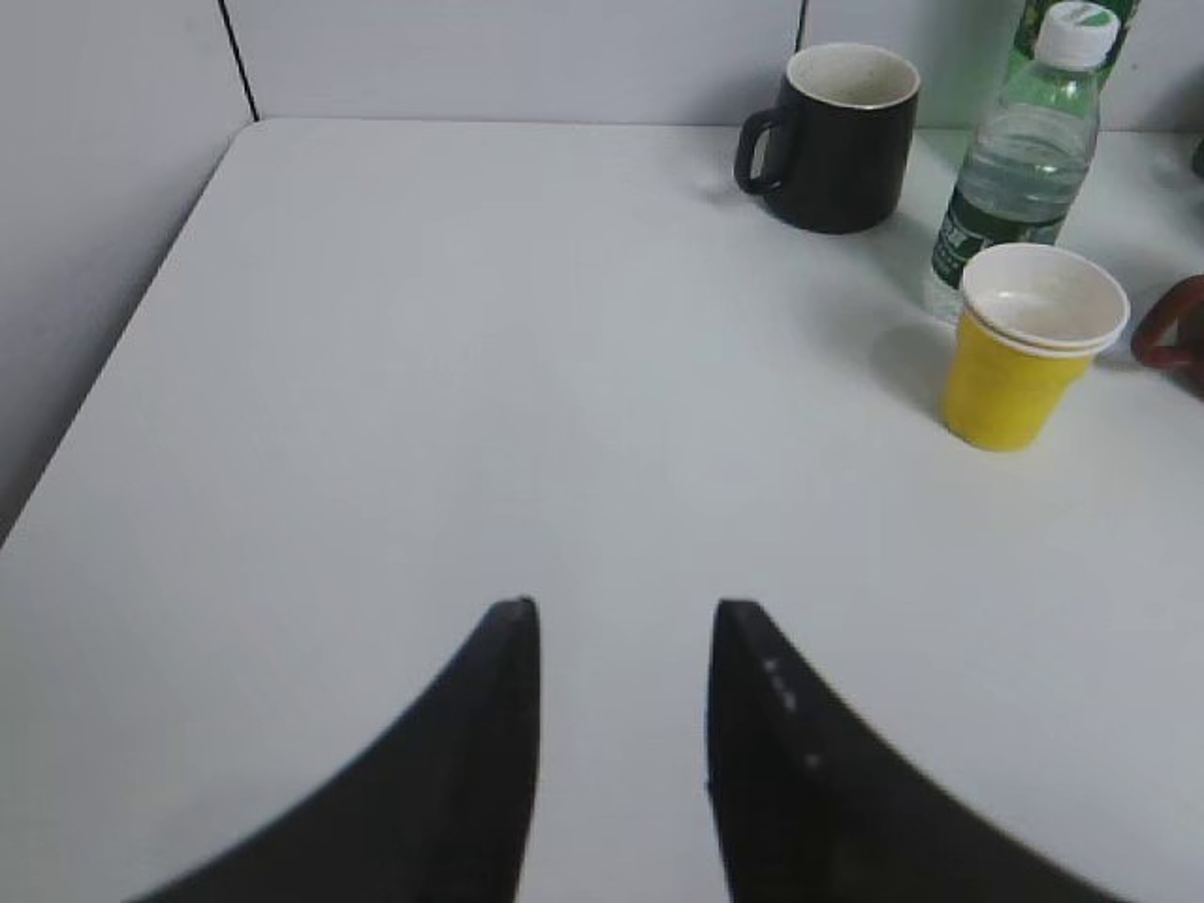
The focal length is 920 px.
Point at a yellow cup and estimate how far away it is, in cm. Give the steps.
Position in the image: (1026, 347)
Opposite edges: (1021, 450), (1053, 247)
Size in pixels = √((1053 − 1021)² + (450 − 247)²) = 206 px
Physical size ≈ 9.9 cm
Distance = focal length × physical size / size in pixels = 920 × 9.9 / 206 = 44.2 cm
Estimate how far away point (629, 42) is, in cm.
64.3
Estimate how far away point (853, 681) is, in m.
0.376
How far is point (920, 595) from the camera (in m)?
0.405
